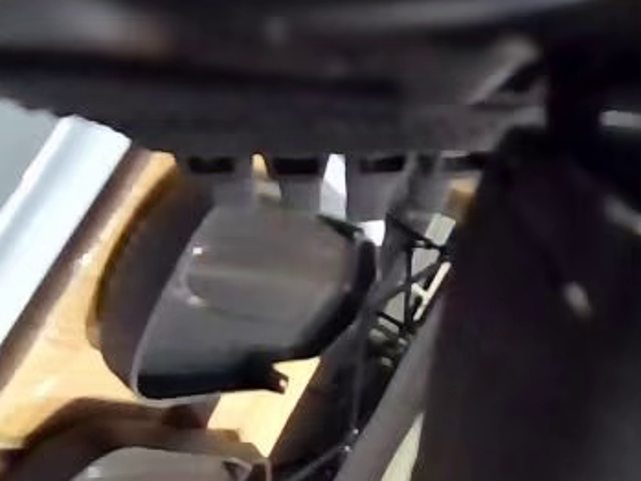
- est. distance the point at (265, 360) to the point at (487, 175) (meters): 0.411
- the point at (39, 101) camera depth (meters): 0.063
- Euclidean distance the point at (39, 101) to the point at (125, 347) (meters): 0.267
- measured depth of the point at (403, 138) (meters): 0.066
